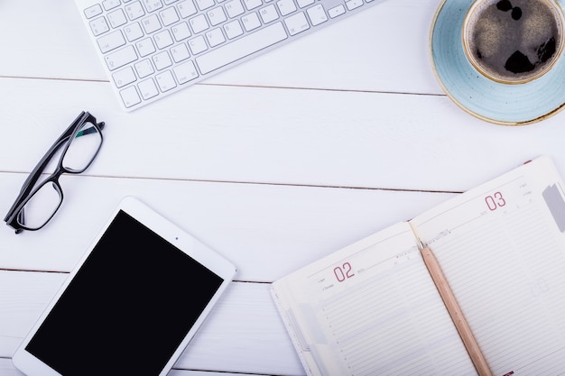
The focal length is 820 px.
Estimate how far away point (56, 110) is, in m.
0.825
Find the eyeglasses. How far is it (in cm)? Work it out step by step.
Pixel: (50, 188)
Opposite edges: (15, 232), (95, 118)
Size in pixels = √((95 − 15)² + (232 − 118)²) = 139 px
True size ≈ 13.9 cm
Depth = focal length × true size ÷ size in pixels = 820 × 13.9 ÷ 139 = 82.0 cm
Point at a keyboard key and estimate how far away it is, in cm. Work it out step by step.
Pixel: (241, 48)
Opposite edges: (199, 67), (283, 29)
Size in pixels = √((283 − 199)² + (67 − 29)²) = 92 px
True size ≈ 9.1 cm
Depth = focal length × true size ÷ size in pixels = 820 × 9.1 ÷ 92 = 81.1 cm
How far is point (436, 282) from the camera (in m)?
0.790
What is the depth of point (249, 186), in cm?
81.9
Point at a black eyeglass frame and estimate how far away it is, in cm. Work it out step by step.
Pixel: (56, 174)
Opposite edges: (11, 226), (93, 116)
Size in pixels = √((93 − 11)² + (226 − 116)²) = 137 px
True size ≈ 13.5 cm
Depth = focal length × true size ÷ size in pixels = 820 × 13.5 ÷ 137 = 80.8 cm
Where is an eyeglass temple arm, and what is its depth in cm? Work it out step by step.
Pixel: (52, 151)
Opposite edges: (10, 211), (90, 114)
Size in pixels = √((90 − 10)² + (211 − 114)²) = 126 px
True size ≈ 12.4 cm
Depth = focal length × true size ÷ size in pixels = 820 × 12.4 ÷ 126 = 80.7 cm
